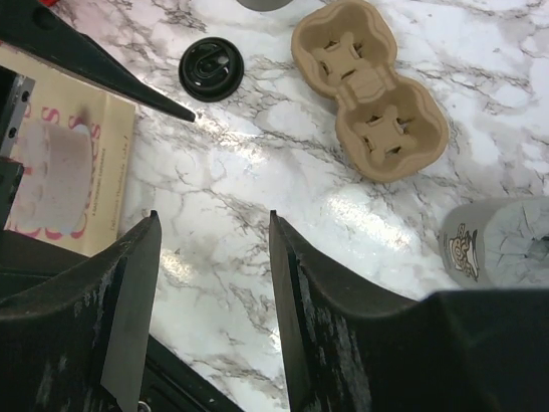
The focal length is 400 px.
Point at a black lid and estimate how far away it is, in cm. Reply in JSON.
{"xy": [211, 65], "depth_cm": 52.5}
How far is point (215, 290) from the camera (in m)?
0.504
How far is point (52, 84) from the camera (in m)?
0.358
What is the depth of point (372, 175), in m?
0.428
